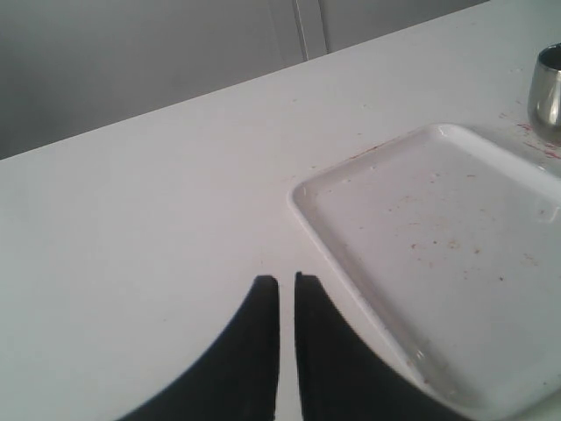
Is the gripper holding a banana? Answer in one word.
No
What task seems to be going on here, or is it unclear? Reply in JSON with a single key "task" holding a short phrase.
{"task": "unclear, perhaps handling items on a table"}
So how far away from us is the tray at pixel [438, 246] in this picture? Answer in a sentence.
It's about 39.4 centimeters away.
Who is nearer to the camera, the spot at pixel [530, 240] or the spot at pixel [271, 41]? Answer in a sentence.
It looks like the spot at pixel [530, 240] is nearer.
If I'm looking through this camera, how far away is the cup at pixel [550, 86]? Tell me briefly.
Looks like 42.0 centimeters.
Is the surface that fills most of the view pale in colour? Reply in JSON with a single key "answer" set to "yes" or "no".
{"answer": "yes"}
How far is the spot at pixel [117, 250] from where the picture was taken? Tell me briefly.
47.2 centimeters, roughly.
